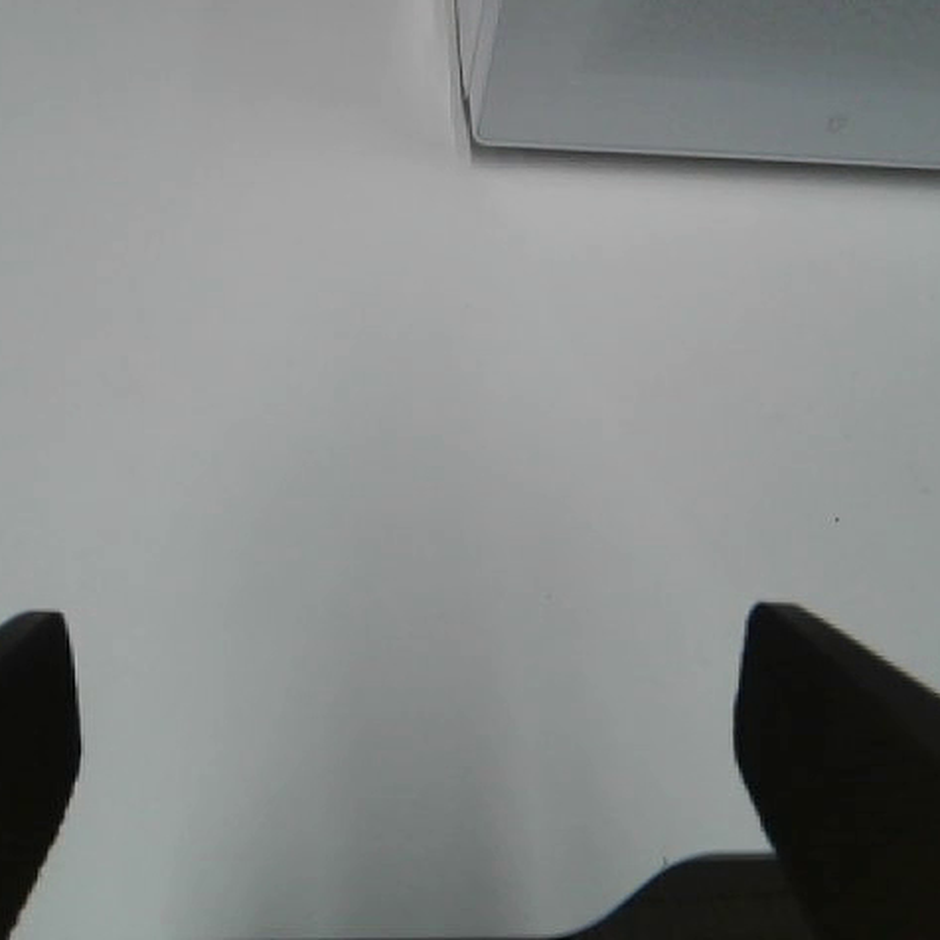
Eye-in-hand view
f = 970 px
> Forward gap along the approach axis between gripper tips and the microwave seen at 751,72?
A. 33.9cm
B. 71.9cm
A
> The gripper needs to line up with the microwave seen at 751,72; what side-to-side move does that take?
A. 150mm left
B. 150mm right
B
